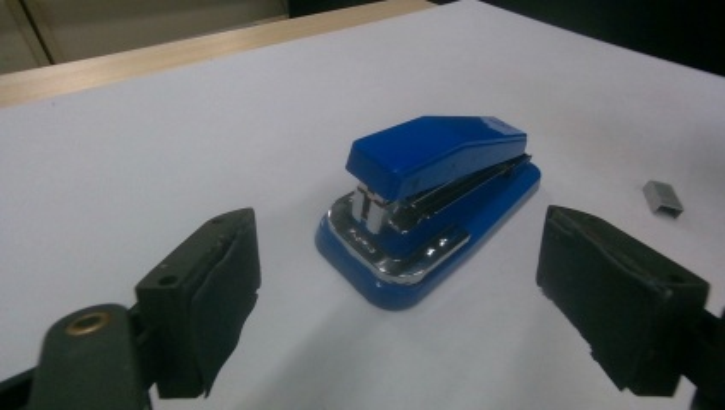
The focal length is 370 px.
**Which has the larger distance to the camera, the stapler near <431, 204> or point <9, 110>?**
point <9, 110>

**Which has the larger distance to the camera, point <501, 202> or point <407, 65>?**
point <407, 65>

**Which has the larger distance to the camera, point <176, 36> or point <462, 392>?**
point <176, 36>

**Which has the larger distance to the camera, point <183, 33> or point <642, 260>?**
point <183, 33>

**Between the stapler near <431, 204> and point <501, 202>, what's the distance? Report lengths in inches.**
2.1

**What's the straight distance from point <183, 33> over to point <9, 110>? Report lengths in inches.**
54.2

